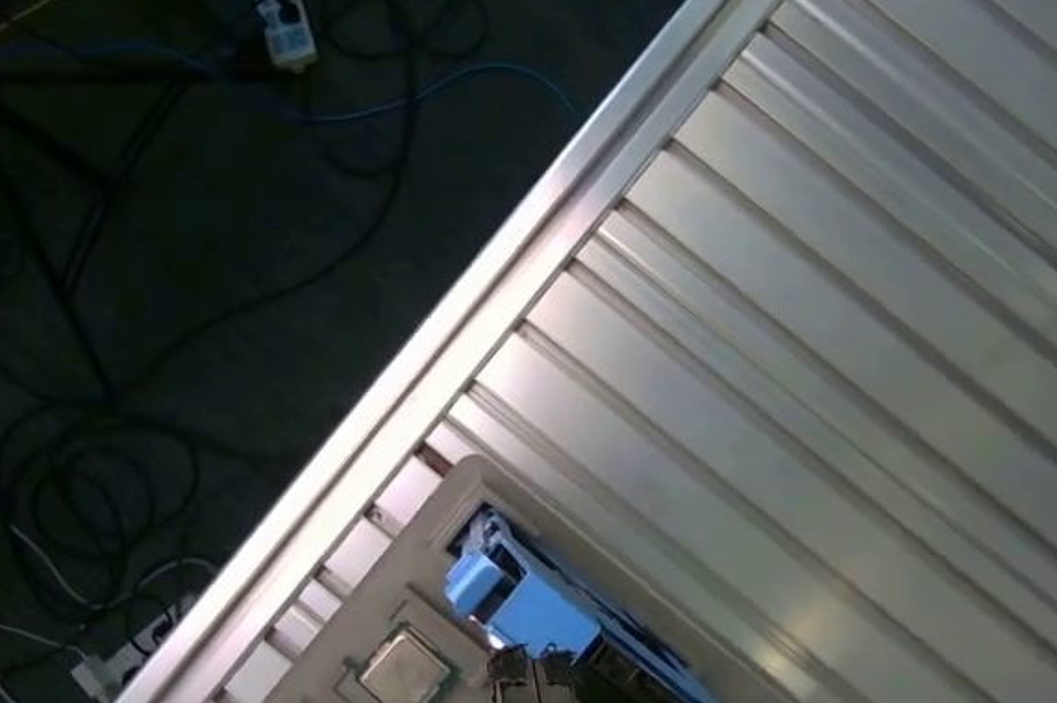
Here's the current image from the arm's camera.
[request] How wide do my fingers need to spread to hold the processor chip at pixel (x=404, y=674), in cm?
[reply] approx. 3.4 cm
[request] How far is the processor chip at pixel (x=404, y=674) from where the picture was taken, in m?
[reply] approx. 0.342 m
